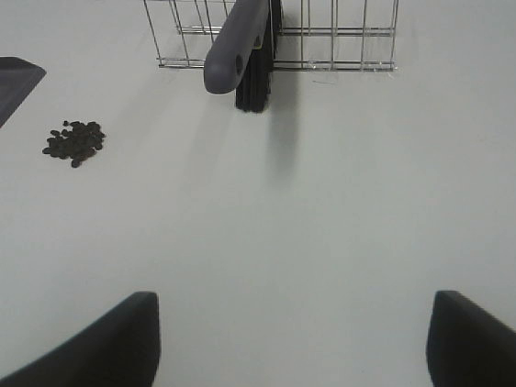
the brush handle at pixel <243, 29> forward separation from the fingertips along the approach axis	27.9 centimeters.
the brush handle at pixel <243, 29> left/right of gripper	Left.
